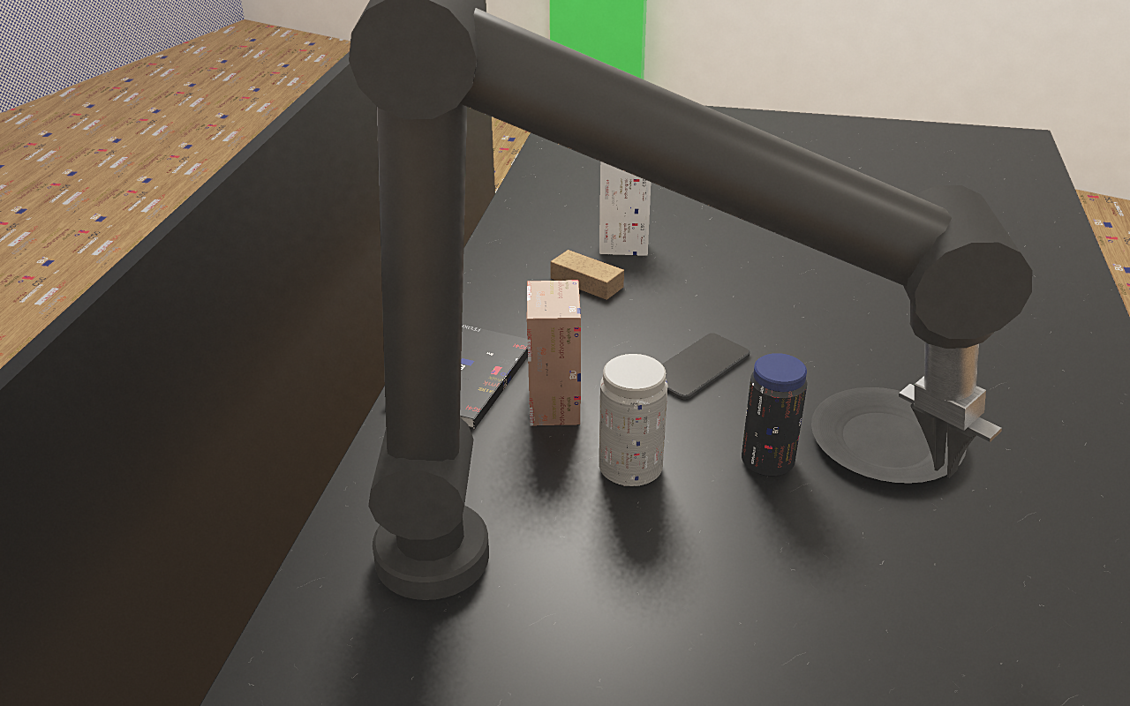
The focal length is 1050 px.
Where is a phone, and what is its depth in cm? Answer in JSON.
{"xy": [702, 364], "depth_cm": 146.8}
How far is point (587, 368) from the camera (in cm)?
147.7
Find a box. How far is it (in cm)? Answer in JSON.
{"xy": [623, 213], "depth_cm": 169.3}
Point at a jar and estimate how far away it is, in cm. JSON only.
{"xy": [632, 419], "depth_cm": 120.9}
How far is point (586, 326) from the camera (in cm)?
156.5
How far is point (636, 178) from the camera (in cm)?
165.6
